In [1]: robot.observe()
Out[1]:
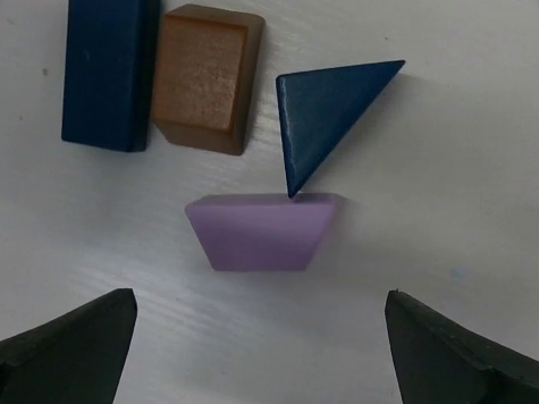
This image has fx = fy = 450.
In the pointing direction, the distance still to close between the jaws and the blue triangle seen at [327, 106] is 4.4 cm.
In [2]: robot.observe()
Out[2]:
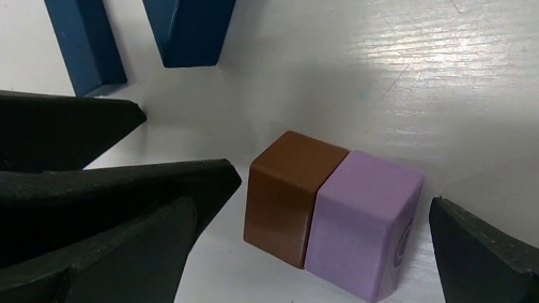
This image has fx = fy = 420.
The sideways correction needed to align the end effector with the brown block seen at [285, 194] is 0.9 cm to the left.
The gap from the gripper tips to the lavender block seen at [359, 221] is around 2.0 cm.
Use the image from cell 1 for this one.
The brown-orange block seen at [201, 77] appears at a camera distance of 14.9 cm.
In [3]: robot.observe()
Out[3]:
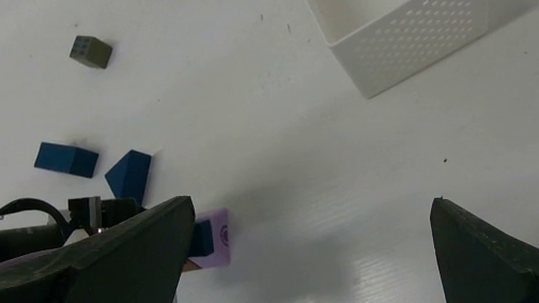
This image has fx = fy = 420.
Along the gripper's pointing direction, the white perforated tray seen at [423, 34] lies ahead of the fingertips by 18.7 cm.
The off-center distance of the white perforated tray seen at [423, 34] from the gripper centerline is 7.7 cm to the right.
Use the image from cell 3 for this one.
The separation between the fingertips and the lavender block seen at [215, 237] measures 24.5 cm.
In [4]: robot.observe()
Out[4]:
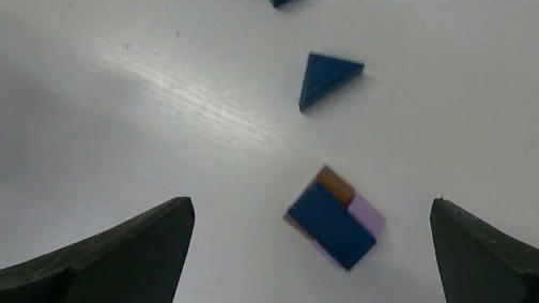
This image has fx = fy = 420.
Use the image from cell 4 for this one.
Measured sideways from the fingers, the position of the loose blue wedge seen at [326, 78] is 0.5 cm to the right.
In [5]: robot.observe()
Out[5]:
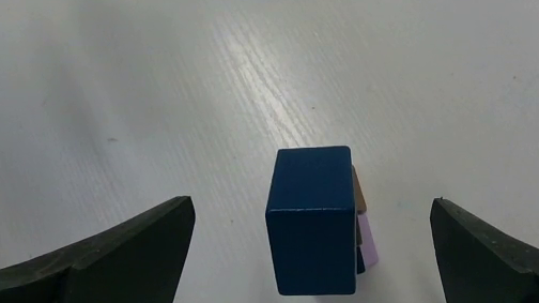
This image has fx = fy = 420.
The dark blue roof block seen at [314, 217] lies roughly 1.2 cm from the fingertips.
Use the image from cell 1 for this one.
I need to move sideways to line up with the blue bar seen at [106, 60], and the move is 5.6 cm to the left.
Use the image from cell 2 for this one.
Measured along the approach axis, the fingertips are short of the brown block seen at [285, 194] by 0.5 cm.
